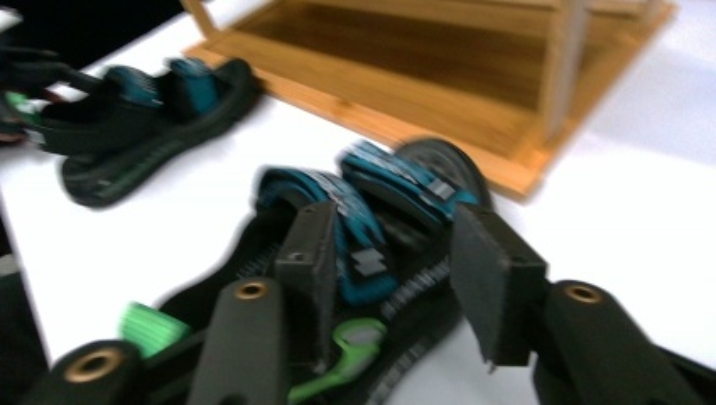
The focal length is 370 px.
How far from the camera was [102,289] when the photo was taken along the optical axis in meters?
0.25

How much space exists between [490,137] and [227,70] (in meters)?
0.25

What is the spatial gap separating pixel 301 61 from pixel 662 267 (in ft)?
1.13

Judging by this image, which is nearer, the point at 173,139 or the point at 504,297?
the point at 504,297

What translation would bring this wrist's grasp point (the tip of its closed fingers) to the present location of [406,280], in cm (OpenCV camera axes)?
(1.1, 2.5, 3.7)

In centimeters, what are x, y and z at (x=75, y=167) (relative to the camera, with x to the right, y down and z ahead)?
(-23.3, -2.8, 30.0)

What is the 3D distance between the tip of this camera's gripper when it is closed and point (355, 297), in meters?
0.04

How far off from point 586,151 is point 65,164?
39.5 centimetres

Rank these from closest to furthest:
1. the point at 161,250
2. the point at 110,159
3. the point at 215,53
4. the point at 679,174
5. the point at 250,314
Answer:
1. the point at 250,314
2. the point at 679,174
3. the point at 161,250
4. the point at 110,159
5. the point at 215,53

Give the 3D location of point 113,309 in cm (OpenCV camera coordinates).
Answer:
(-15.7, 6.9, 23.5)

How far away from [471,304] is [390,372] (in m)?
0.09

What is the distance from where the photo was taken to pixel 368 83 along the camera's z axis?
1.062 ft

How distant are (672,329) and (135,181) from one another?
0.36 metres

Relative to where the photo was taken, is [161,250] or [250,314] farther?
[161,250]

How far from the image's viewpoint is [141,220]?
0.945 ft

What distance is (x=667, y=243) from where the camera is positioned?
0.575ft

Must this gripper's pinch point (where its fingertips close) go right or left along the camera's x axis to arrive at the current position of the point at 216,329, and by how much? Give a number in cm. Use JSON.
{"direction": "left", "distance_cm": 3.1}

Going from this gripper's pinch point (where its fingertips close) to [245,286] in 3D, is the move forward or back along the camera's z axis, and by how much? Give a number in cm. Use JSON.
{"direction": "back", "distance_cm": 4.4}

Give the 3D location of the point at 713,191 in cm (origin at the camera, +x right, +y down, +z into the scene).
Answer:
(18.1, -0.5, 18.5)

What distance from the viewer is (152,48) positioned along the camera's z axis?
21.66 inches

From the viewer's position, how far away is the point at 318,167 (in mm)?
273

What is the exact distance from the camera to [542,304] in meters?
0.07

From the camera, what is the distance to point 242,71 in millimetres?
336

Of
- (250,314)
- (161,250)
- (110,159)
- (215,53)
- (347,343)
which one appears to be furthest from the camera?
(215,53)

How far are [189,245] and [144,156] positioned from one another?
0.11 m

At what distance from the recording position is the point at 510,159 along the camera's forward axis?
224mm
